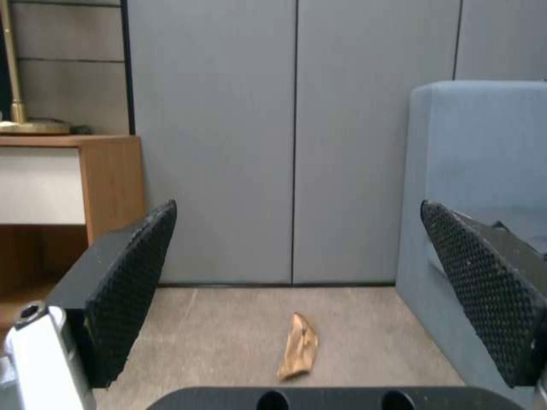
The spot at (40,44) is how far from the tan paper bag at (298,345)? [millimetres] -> approx 1076 mm
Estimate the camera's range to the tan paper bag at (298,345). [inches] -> Estimated at 29.5 in.
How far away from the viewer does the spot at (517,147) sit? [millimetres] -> I'd say 774 mm.
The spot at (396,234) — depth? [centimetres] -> That's 102.5 cm.
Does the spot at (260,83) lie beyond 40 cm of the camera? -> Yes.
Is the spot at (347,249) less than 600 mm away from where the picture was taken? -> No.
